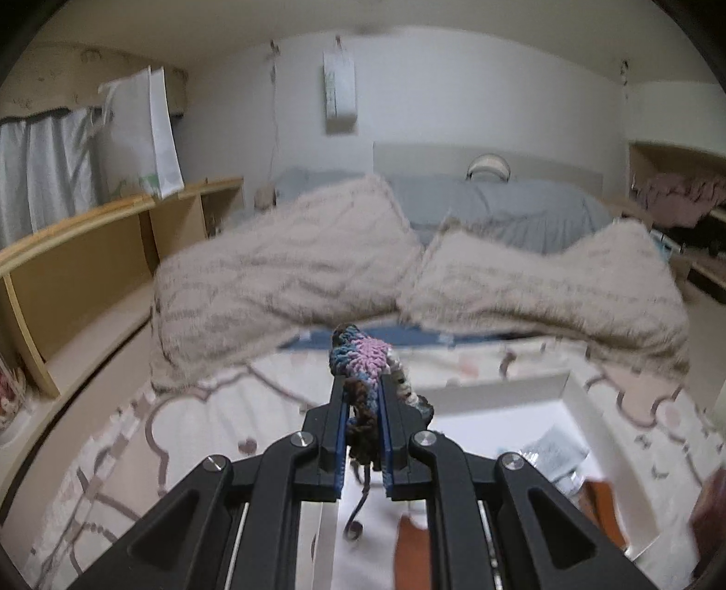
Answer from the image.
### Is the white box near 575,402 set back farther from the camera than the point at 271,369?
No

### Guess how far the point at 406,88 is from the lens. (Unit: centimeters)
91.7 centimeters

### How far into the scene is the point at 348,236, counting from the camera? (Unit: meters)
0.641 meters

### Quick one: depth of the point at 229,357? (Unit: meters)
0.423 meters

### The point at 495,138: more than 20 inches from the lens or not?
Yes

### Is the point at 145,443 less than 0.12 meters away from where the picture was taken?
No

